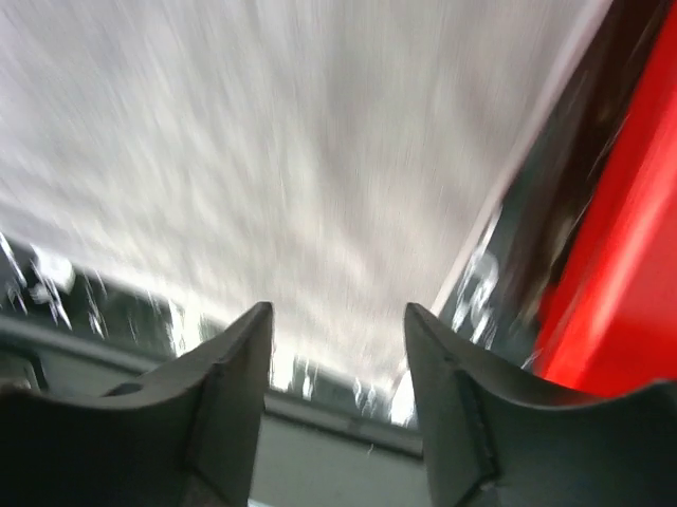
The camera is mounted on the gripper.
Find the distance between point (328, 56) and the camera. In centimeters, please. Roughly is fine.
Approximately 22 cm.
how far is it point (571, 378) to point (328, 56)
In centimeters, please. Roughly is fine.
Approximately 20 cm.
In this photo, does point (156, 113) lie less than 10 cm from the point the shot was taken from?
No.
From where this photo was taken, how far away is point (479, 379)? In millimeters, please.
Approximately 80 mm.
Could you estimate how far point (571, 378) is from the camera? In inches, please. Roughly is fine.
Approximately 7 in.
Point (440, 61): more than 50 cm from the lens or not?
No.
